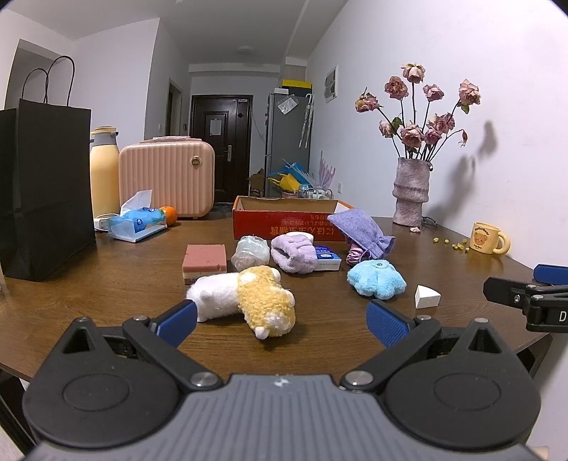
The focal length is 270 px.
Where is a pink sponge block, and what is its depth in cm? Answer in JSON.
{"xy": [204, 260], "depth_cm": 41.5}
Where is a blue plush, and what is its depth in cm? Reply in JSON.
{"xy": [375, 277], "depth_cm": 39.3}
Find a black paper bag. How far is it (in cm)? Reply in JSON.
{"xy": [60, 225], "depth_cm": 40.1}
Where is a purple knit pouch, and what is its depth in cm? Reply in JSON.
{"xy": [354, 221], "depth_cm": 51.9}
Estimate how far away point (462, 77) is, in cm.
72.4
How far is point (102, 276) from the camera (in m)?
0.386
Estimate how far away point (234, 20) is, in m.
2.457
